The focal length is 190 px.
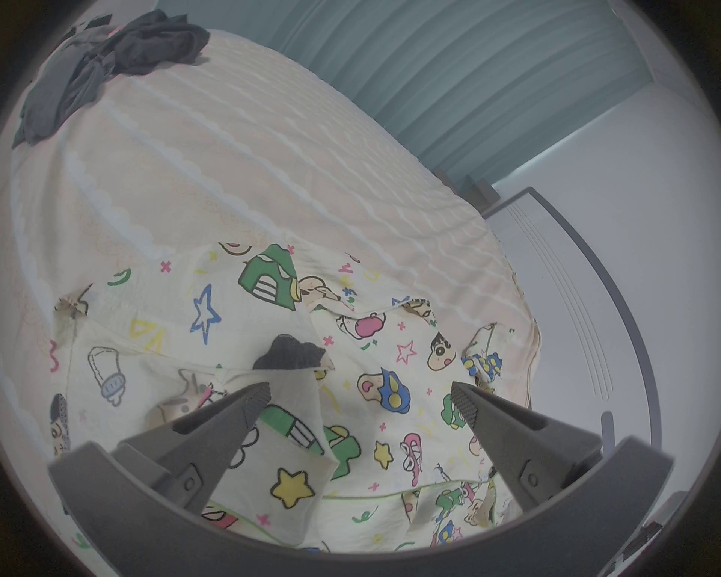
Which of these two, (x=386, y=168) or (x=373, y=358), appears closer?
(x=373, y=358)

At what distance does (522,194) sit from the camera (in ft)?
2.89

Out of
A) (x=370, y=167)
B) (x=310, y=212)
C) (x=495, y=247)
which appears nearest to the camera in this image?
(x=310, y=212)

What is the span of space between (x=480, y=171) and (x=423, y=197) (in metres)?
1.14

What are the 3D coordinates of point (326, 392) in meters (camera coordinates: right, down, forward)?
(-0.022, 0.068, 0.117)

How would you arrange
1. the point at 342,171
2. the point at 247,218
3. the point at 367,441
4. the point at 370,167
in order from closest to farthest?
the point at 367,441 → the point at 247,218 → the point at 342,171 → the point at 370,167

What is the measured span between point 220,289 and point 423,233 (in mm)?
369

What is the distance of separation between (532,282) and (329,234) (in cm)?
87.5

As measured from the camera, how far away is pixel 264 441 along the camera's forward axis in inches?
3.18

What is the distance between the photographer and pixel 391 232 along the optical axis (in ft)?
0.97

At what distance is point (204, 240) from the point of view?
0.11 m

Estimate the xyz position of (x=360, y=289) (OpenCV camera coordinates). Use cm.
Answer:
(0.1, 0.1, 17.0)

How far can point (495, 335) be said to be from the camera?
11.89 inches

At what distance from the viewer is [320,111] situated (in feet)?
1.27

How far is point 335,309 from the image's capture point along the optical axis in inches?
5.94

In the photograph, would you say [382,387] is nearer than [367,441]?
No

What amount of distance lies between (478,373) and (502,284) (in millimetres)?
268

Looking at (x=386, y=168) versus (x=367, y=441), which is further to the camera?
(x=386, y=168)

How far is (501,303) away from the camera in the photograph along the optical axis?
1.185 ft

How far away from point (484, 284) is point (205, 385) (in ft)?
1.55

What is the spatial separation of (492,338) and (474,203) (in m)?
1.18

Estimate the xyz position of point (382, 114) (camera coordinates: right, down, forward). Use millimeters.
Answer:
(146, -1123, 985)

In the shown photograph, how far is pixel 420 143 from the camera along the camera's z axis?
3.638 feet
